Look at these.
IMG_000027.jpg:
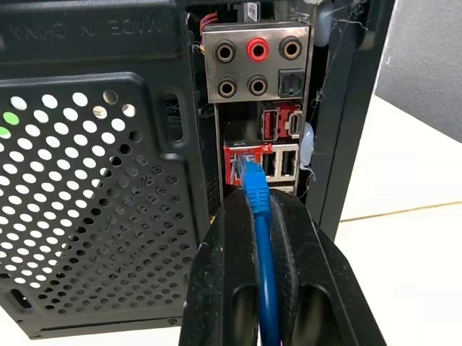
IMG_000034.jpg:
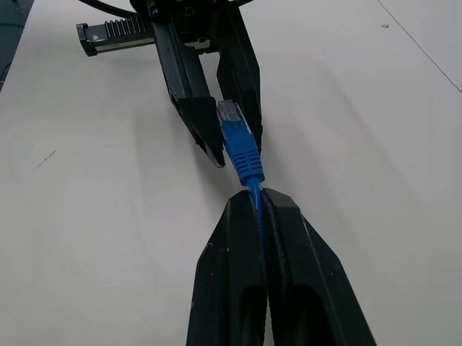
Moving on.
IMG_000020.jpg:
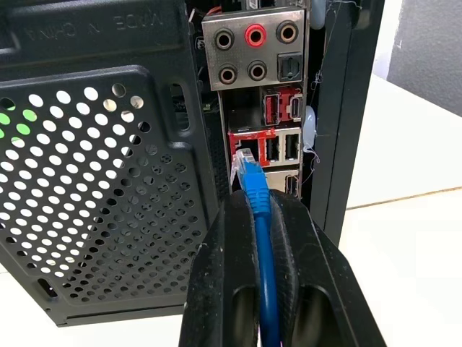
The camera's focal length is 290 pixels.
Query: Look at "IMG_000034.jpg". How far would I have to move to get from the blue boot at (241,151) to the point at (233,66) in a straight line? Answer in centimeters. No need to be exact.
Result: 5
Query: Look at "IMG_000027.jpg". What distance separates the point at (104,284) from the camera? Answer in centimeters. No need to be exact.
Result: 16
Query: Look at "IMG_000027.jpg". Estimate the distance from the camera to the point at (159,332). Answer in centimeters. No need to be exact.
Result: 19
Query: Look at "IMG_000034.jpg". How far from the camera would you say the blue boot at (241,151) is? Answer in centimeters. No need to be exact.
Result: 11
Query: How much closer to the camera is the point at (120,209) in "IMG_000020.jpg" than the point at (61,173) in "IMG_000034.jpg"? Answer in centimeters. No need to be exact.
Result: 3
